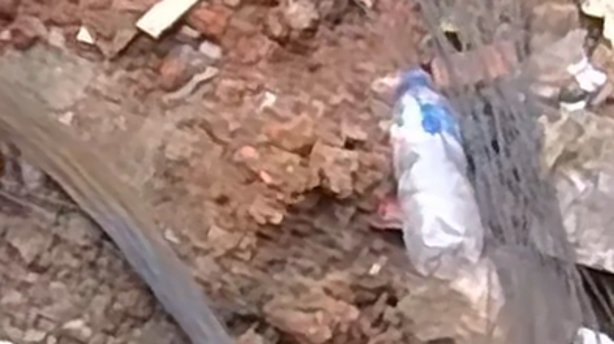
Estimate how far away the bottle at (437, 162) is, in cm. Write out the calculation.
Edge pixels: (411, 71), (453, 279)
True span ≈ 19.5 cm
Apparent span = √((453 - 411)² + (279 - 71)²) = 212 px
Focal length ≈ 1100 px
Distance from the camera = focal length · true span / apparent span = 1100 · 19.5 / 212 = 101.2 cm
